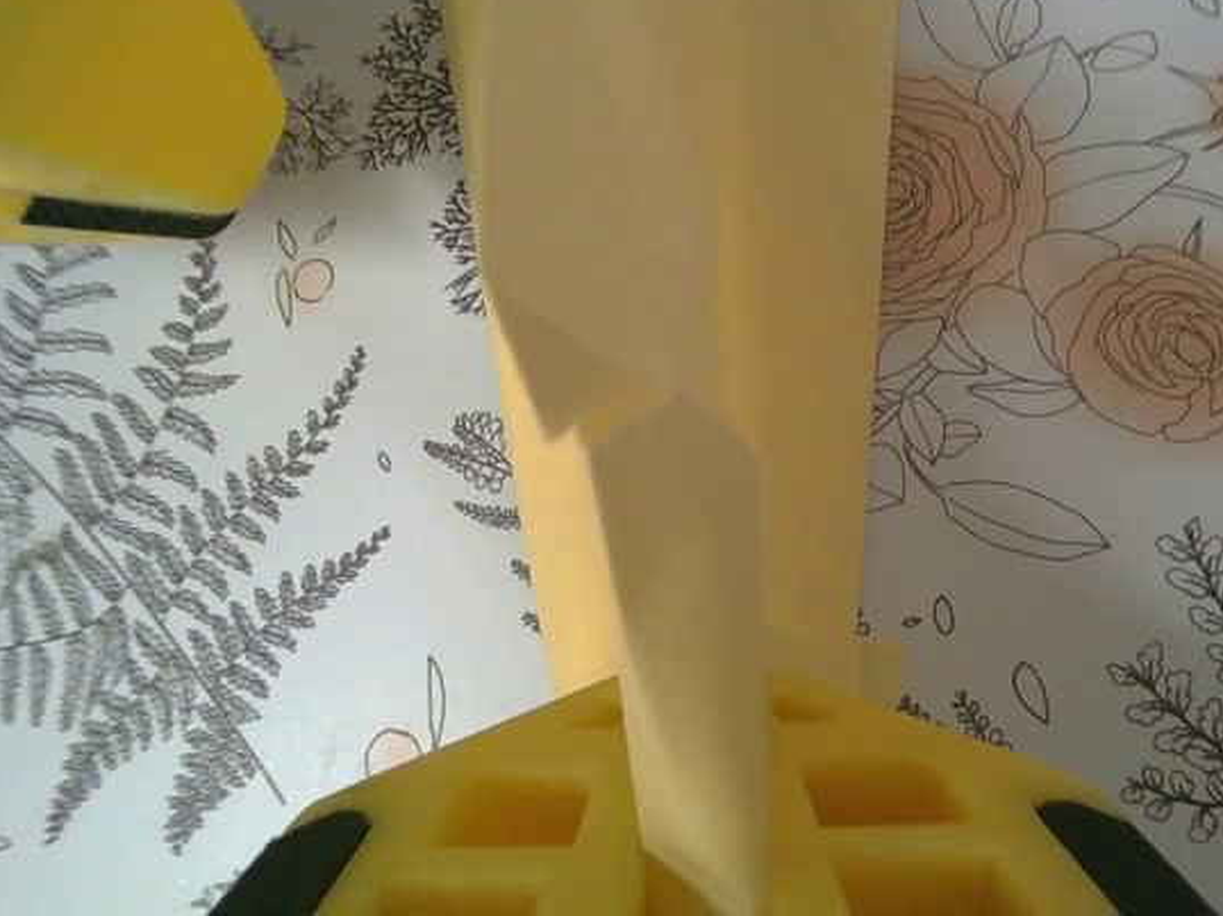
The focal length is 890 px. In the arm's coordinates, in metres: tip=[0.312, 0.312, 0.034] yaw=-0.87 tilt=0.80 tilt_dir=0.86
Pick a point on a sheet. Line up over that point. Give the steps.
Sheet: pixel (1140, 519)
Going straight down, the gripper lands at: (699, 707)
Error right in the picture ≈ 0.053 m
Error up in the picture ≈ 0.021 m
Picture right, in the arm's axes = (cos(yaw), sin(yaw)) = (cos(-0.87), sin(-0.87)) = (0.645, -0.764)
Picture up, in the arm's axes = (-sin(yaw), cos(yaw)) = (0.764, 0.645)
Move = error right × picture right + error up × picture up = 0.053 × (0.645, -0.764) + 0.021 × (0.764, 0.645) = (0.050, -0.027) m
Target = tip + move = (0.312, 0.312) + (0.050, -0.027) = (0.362, 0.285) m
Length of the move = √(0.050² + (-0.027)²) = 0.057 m
Already lined up (within 0.02 m)? 0.057 ≥ 0.02, so no
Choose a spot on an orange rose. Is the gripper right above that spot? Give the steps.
Orange rose: pixel (967, 176)
Going straight down, the gripper lands at: (699, 707)
Error right in the picture ≈ 0.037 m
Error up in the picture ≈ 0.071 m
Picture right, in the arm's axes = (cos(yaw), sin(yaw)) = (cos(-0.87), sin(-0.87)) = (0.645, -0.764)
Picture up, in the arm's axes = (-sin(yaw), cos(yaw)) = (0.764, 0.645)
Move = error right × picture right + error up × picture up = 0.037 × (0.645, -0.764) + 0.071 × (0.764, 0.645) = (0.078, 0.018) m
Target = tip + move = (0.312, 0.312) + (0.078, 0.018) = (0.390, 0.330) m
Length of the move = √(0.078² + 0.018²) = 0.080 m
Lined up (within 0.02 m)? 0.080 ≥ 0.02, so no
